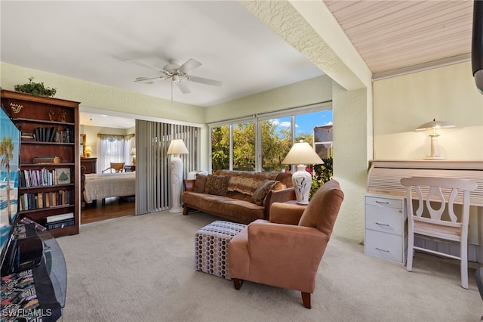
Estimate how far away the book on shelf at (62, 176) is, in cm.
312.3
